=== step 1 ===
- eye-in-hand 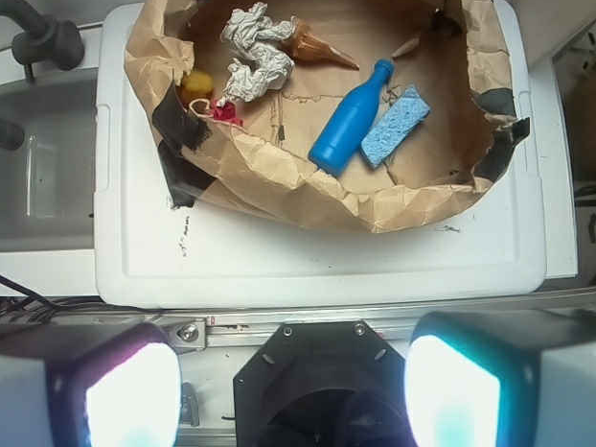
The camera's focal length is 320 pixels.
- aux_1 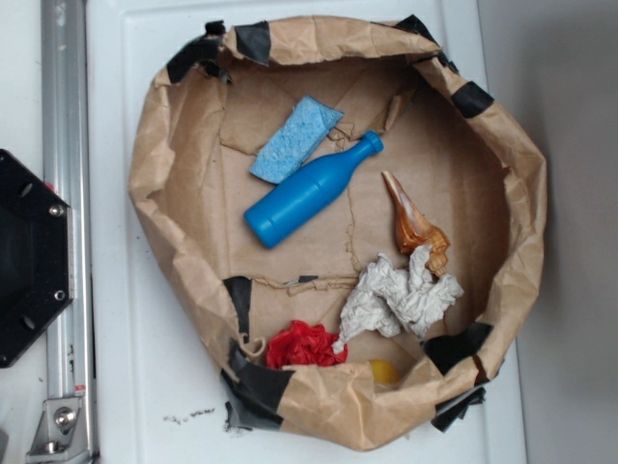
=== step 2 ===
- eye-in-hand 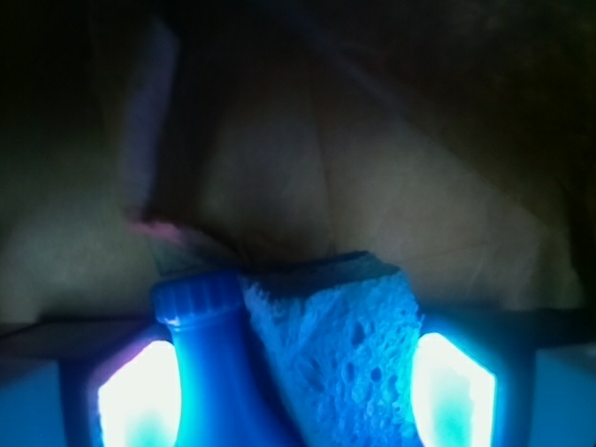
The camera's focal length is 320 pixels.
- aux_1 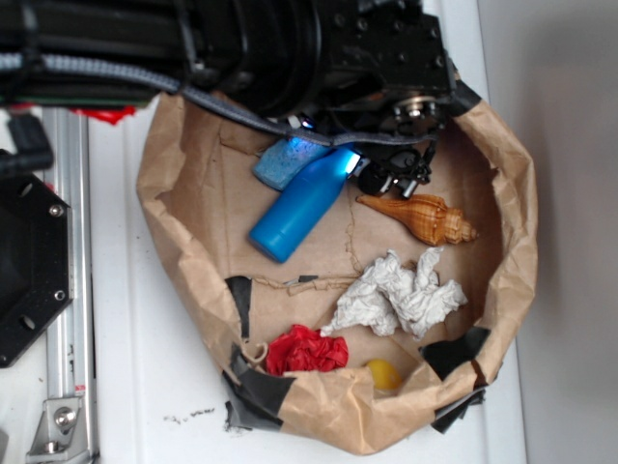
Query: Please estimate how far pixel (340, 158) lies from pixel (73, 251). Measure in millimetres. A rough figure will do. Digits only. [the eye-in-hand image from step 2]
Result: 58
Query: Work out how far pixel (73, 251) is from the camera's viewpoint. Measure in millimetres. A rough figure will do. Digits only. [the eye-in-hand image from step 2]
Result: 60
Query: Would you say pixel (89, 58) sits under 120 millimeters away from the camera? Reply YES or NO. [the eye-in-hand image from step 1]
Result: NO
